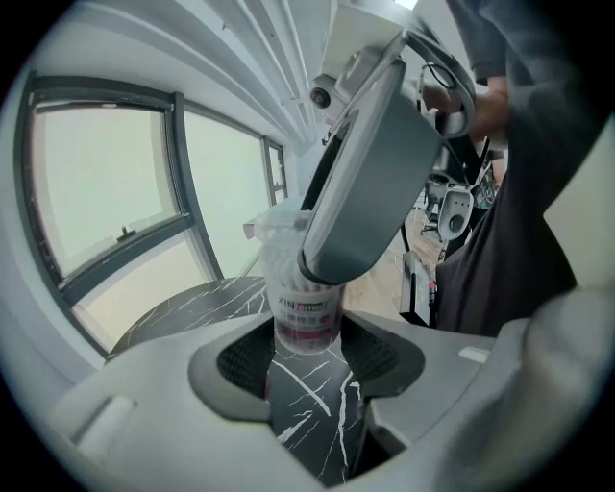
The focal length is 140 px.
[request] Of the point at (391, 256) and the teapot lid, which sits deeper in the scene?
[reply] can't see any teapot lid
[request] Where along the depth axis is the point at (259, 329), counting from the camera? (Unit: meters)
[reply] ~0.08 m
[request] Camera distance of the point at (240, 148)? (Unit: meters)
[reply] ~1.47 m
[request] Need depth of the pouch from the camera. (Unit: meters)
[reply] not in the image
